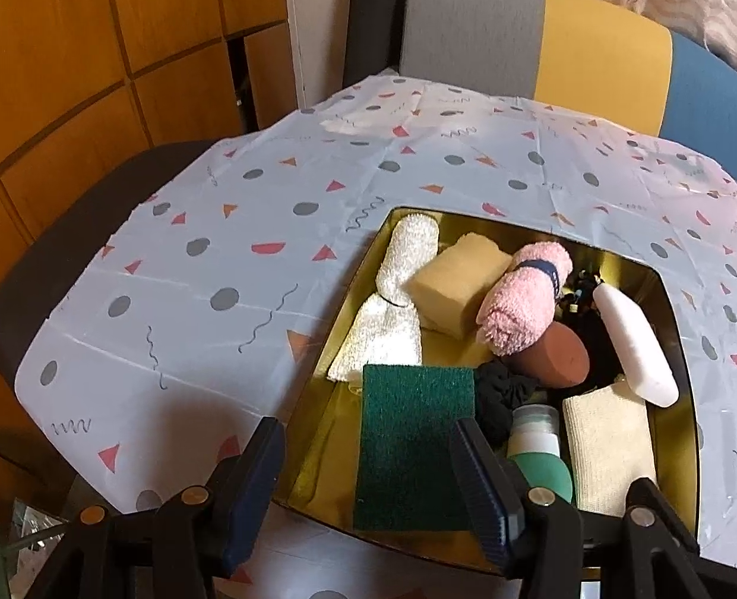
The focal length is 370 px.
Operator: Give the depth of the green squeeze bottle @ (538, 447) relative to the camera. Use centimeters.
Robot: Maybe 19.1 cm.
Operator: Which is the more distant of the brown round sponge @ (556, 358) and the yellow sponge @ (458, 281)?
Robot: It's the yellow sponge.
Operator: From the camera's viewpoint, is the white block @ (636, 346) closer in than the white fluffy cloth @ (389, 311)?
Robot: Yes
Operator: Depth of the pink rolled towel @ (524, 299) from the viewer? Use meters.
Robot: About 0.207 m from the camera.
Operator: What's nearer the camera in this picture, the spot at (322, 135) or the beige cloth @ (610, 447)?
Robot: It's the beige cloth @ (610, 447).
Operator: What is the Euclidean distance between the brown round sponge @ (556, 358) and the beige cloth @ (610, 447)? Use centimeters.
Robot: ~7.1 cm
